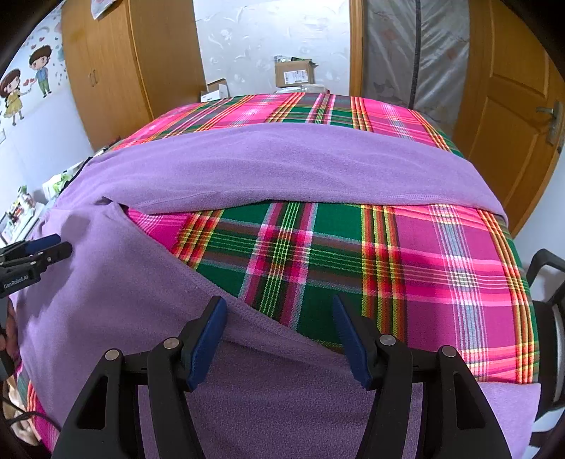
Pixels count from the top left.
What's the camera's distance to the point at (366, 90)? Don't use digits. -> One hundred fifteen centimetres.
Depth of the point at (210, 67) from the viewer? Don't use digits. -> One hundred four centimetres.
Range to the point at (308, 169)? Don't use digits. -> Twenty centimetres.
